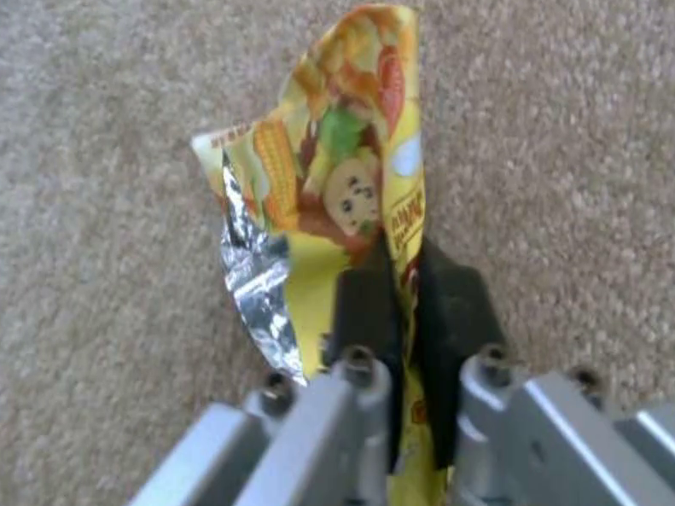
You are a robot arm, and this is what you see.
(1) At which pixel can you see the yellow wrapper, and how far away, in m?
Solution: (340,188), 0.131 metres
